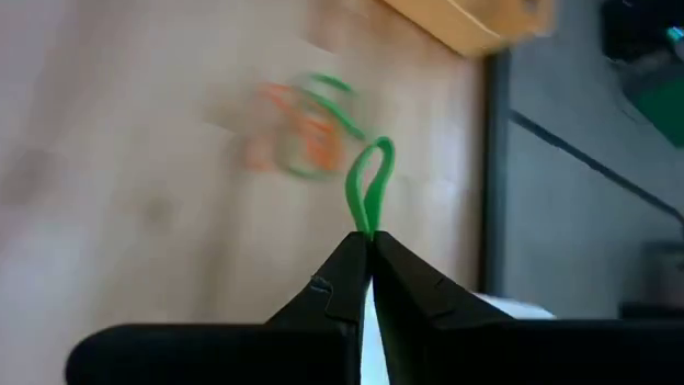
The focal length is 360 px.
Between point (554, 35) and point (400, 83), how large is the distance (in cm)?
242.4

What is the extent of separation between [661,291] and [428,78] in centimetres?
285.3

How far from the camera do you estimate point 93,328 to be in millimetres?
190

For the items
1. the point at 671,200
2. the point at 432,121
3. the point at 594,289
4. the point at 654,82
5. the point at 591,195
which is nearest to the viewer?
the point at 432,121

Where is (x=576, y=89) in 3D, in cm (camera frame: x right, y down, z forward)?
(146.1, -64.3, 221.0)

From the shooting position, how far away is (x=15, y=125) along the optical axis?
18.8cm

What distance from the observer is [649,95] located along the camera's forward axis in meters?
2.472

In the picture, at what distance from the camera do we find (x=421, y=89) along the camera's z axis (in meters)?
0.343

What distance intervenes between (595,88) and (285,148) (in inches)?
109.42

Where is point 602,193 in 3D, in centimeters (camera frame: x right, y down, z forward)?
(156.8, 0.7, 213.7)

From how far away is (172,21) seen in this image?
0.237 metres

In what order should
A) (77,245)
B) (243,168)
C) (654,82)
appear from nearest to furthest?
(77,245)
(243,168)
(654,82)

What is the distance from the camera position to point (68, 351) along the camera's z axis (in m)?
0.184

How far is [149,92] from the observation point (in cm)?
22.3

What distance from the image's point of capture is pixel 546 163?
190.2 centimetres

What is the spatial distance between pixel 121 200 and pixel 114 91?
66mm

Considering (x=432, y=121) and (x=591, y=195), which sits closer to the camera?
(x=432, y=121)

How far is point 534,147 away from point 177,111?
1.997m

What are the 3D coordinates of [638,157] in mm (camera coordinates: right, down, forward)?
(2058, -243, 2458)

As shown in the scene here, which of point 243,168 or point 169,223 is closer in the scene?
point 169,223

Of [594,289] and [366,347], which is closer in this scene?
[366,347]

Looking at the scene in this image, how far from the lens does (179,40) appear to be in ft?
0.779

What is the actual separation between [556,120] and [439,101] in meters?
2.053
